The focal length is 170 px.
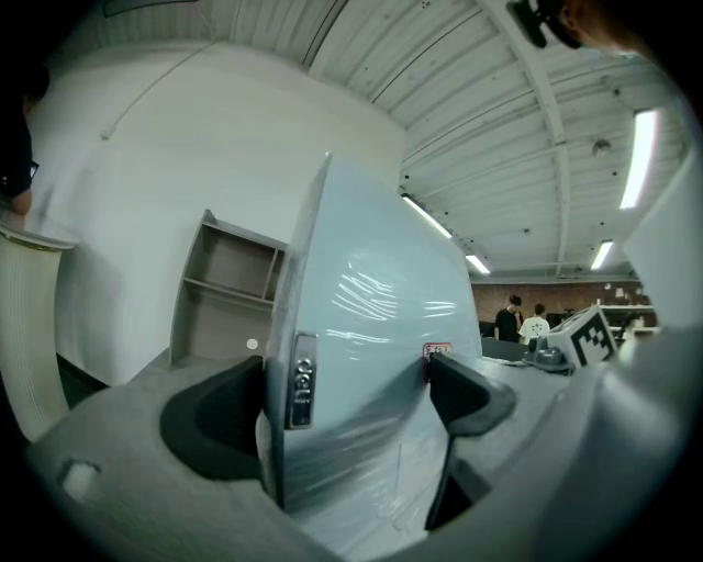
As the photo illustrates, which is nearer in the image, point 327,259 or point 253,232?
point 327,259

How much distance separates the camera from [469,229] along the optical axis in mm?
2780

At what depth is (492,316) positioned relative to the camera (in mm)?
4194

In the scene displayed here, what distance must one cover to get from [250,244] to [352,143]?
3.298ft

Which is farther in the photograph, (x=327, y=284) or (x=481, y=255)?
(x=481, y=255)

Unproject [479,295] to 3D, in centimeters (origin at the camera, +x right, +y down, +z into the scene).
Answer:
(423.5, 51.5, 471.6)

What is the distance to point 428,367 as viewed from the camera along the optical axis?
0.339ft

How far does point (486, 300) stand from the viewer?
14.754 feet

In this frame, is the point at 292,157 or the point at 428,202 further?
the point at 428,202

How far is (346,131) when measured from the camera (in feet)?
3.190

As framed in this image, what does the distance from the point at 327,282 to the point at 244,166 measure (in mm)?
964

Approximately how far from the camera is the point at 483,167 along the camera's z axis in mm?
1449

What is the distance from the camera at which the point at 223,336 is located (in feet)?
2.018

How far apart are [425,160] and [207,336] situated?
8.452ft

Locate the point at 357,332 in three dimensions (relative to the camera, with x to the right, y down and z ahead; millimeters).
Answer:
(3, 27, 84)

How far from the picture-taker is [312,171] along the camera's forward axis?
841 millimetres

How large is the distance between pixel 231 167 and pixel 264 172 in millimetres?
170
